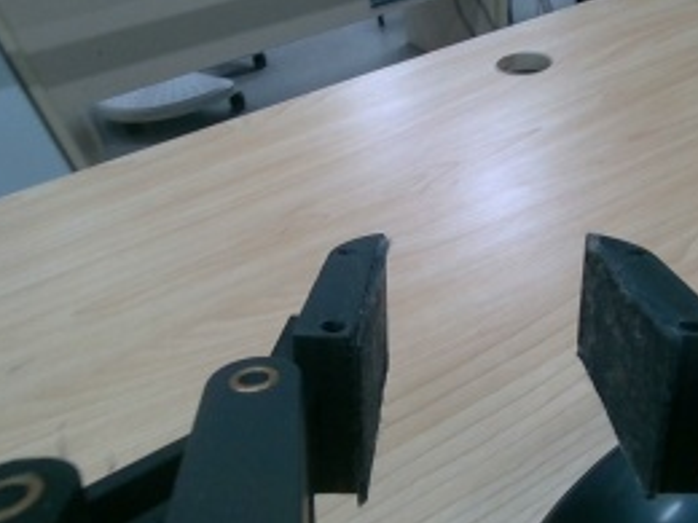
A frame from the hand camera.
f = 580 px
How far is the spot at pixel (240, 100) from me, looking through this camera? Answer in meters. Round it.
About 1.99 m from the camera.
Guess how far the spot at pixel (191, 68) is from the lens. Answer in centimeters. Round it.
It's roughly 146 cm from the lens.
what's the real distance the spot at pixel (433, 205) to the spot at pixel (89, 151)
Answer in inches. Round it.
56 in
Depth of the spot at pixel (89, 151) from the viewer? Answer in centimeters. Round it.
The spot at pixel (89, 151) sits about 157 cm away.
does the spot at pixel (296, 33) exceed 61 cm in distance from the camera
yes
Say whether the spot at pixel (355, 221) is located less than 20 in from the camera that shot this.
yes
